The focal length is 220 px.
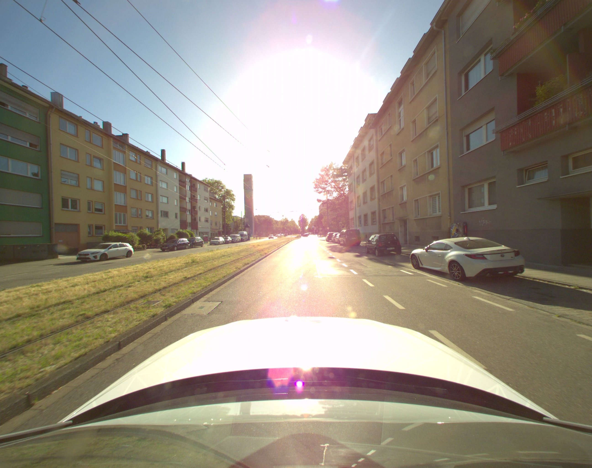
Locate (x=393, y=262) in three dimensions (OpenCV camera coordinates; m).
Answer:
(4.95, 1.58, 11.72)

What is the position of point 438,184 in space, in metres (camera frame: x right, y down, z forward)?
(9.14, -3.13, 14.65)

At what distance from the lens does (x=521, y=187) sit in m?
9.03

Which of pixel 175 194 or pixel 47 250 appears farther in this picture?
pixel 175 194

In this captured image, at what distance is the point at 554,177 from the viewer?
7803 mm

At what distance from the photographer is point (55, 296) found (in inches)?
208

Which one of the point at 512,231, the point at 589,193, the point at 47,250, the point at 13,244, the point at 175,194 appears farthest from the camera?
the point at 175,194

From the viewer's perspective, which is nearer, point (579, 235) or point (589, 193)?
point (589, 193)

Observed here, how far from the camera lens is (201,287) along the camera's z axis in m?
6.12

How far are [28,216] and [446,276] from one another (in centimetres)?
3371

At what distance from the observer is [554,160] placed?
7780mm

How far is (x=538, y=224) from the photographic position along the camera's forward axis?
27.5 ft

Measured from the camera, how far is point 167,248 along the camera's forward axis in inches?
1105

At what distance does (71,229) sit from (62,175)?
232 inches

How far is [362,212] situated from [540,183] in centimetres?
2512

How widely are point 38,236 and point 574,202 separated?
1497 inches

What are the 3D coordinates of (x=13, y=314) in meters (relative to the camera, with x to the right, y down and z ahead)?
(-5.35, 1.51, 4.14)

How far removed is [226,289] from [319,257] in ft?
30.0

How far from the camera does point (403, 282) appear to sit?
7.11 m

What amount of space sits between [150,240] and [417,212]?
36513 mm

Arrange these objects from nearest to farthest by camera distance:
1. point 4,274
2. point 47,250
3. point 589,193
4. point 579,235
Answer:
1. point 589,193
2. point 579,235
3. point 4,274
4. point 47,250

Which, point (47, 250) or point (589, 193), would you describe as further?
point (47, 250)

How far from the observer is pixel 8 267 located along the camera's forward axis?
15.2m
